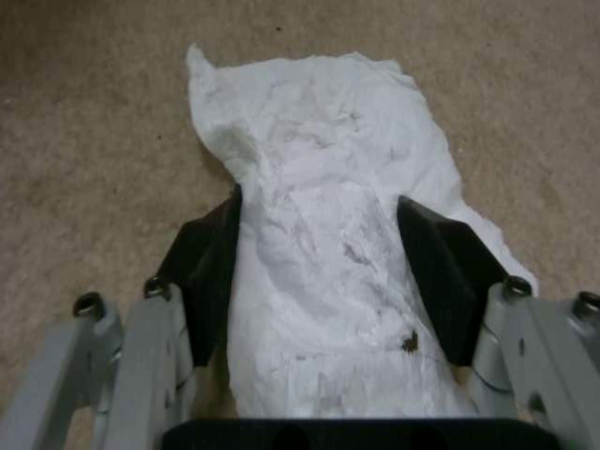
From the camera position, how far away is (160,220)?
0.129 m

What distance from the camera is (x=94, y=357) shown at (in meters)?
0.072

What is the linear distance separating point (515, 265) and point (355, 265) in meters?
0.067

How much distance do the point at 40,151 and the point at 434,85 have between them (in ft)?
0.679

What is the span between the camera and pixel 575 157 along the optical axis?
0.549 feet

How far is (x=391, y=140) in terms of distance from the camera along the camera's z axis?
140 millimetres

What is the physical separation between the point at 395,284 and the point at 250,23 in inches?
5.91

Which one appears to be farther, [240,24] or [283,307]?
[240,24]

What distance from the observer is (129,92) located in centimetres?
15.6

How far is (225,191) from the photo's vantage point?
0.442 ft

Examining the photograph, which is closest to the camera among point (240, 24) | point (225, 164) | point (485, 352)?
point (485, 352)

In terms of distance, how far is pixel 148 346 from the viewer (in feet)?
0.219

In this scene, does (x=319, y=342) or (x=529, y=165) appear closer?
(x=319, y=342)

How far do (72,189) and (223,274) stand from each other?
0.266 ft

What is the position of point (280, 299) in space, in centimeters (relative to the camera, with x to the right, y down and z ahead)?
(-0.7, 2.1, 11.3)

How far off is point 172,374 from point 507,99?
0.209 meters

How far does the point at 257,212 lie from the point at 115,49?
4.68 inches

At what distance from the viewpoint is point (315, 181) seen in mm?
130

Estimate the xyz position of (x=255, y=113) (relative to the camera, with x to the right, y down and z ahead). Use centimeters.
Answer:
(-2.1, -3.9, 14.2)

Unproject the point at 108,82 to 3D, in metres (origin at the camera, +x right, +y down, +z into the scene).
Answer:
(-0.100, -0.056, 0.158)

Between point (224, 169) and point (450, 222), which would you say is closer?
point (450, 222)

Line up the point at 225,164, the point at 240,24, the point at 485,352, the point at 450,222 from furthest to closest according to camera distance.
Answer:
the point at 240,24, the point at 225,164, the point at 450,222, the point at 485,352

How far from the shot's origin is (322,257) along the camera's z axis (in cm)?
11.8
